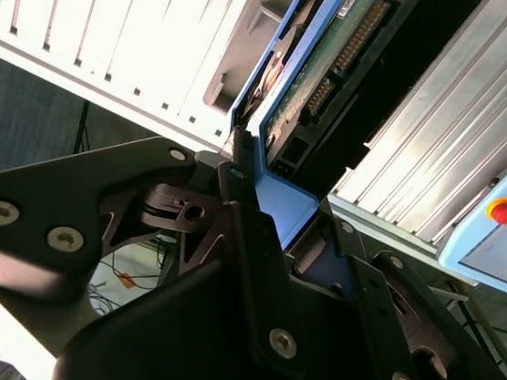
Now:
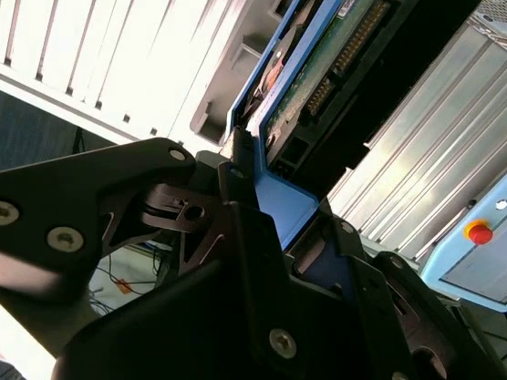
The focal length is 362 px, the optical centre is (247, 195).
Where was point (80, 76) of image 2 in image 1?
[89, 46]
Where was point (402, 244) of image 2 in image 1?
[419, 227]
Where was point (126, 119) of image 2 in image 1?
[136, 92]
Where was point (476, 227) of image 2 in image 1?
[500, 205]
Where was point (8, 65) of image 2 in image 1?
[14, 33]
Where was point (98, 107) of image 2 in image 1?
[108, 80]
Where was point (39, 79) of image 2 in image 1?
[47, 50]
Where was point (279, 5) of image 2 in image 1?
out of view
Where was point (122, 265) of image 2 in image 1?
[125, 259]
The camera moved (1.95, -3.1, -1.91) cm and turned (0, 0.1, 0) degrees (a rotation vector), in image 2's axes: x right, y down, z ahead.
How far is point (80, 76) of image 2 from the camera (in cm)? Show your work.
Same point in image 1: (89, 46)
Lens distortion: small
Without the rotation = (89, 46) rotated by (0, -0.1, 0) degrees = (88, 46)
Parallax in y = 46 - 76 = -30 px
Pixels from centre = 46 - 195 = -149 px
Depth = (focal length * move down - pixels from centre * move ahead) / parallax = (362 * (-3.1) - (-149) * (-1.91)) / (-30) = (-1122.2 - 284.59) / (-30) = -1406.79 / (-30) = 46.9 cm
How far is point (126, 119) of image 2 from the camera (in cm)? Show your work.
Same point in image 1: (136, 92)
Lens distortion: small
Without the rotation = (136, 92) rotated by (0, -0.1, 0) degrees = (135, 92)
Parallax in y = 92 - 119 = -27 px
Pixels from centre = 92 - 195 = -103 px
Depth = (focal length * move down - pixels from centre * move ahead) / parallax = (362 * (-3.1) - (-103) * (-1.91)) / (-27) = (-1122.2 - 196.73) / (-27) = -1318.93 / (-27) = 48.8 cm
